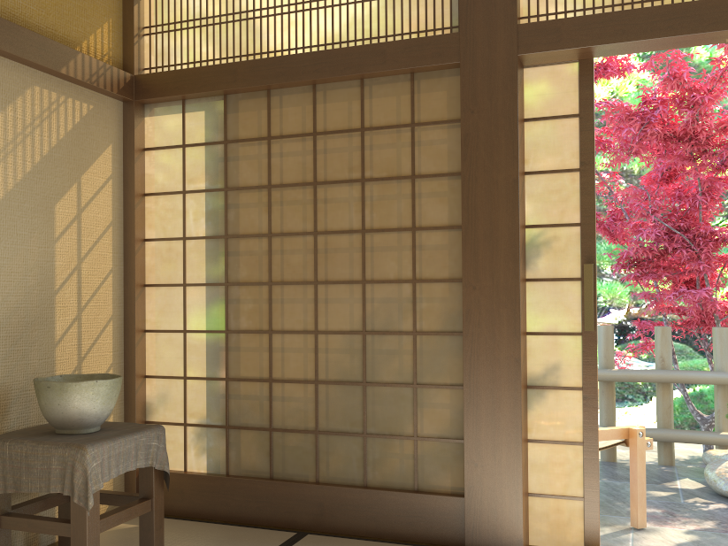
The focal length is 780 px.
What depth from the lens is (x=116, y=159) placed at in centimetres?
418

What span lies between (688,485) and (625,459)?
4.31 feet

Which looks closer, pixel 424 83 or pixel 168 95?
pixel 424 83

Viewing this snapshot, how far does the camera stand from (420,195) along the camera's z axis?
12.4ft

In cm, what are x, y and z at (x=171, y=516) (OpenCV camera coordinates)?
(-103, 129, 411)

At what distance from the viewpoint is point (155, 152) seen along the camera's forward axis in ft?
14.0

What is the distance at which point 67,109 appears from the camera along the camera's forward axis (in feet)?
12.5

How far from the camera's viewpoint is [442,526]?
3.64 meters

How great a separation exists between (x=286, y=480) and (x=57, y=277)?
4.96 ft

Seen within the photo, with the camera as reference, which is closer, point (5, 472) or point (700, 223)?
point (5, 472)

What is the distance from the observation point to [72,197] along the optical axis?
3833 millimetres

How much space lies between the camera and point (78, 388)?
3.08 m

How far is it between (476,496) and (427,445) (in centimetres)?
33

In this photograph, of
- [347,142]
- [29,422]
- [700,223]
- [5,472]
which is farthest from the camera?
[700,223]

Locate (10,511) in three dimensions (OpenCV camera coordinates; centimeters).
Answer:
(-144, 97, 312)

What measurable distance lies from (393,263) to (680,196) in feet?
12.1

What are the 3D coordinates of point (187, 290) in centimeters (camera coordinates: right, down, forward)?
(-95, 10, 418)

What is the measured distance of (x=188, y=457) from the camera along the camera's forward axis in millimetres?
4153

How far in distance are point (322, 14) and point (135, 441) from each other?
226cm

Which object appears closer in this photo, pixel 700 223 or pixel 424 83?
pixel 424 83

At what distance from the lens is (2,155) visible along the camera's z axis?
3.41 metres

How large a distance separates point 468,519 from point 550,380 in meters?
0.74

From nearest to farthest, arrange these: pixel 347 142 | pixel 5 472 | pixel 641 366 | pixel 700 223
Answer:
pixel 5 472 → pixel 347 142 → pixel 700 223 → pixel 641 366
